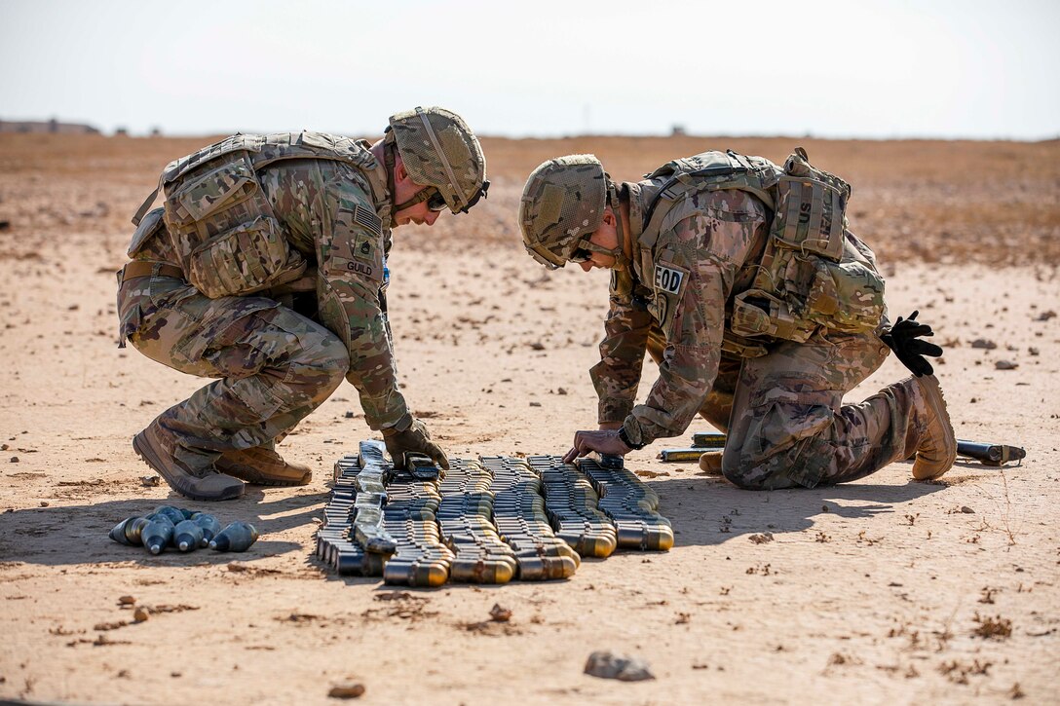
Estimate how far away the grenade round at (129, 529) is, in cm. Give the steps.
Endpoints: (108, 536), (149, 521)
Real size ≈ 20.8 cm
Size in the image = √((149 − 108)² + (536 − 521)²) = 44 px
Focal length ≈ 1260 px
Depth = focal length × real size ÷ size in the image = 1260 × 20.8 ÷ 44 = 595.6 cm
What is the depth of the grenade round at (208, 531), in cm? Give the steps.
Endpoints: (205, 513), (205, 547)
Real size ≈ 16.5 cm
Size in the image = 547 − 513 = 34 px
Depth = focal length × real size ÷ size in the image = 1260 × 16.5 ÷ 34 = 611.5 cm
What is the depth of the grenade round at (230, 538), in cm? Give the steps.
Endpoints: (217, 551), (251, 524)
Real size ≈ 20.8 cm
Size in the image = √((251 − 217)² + (551 − 524)²) = 43 px
Depth = focal length × real size ÷ size in the image = 1260 × 20.8 ÷ 43 = 609.5 cm
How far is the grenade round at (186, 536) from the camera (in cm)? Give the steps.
Endpoints: (187, 519), (187, 552)
Real size ≈ 15.4 cm
Size in the image = 552 − 519 = 33 px
Depth = focal length × real size ÷ size in the image = 1260 × 15.4 ÷ 33 = 588.0 cm
